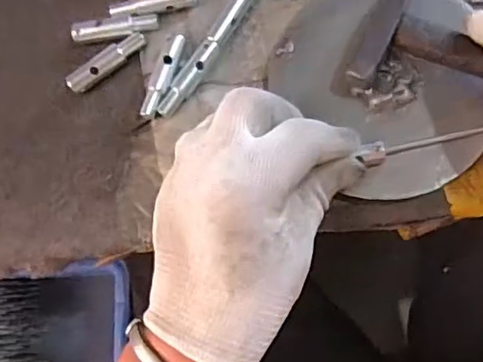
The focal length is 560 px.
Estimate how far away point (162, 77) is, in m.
0.32
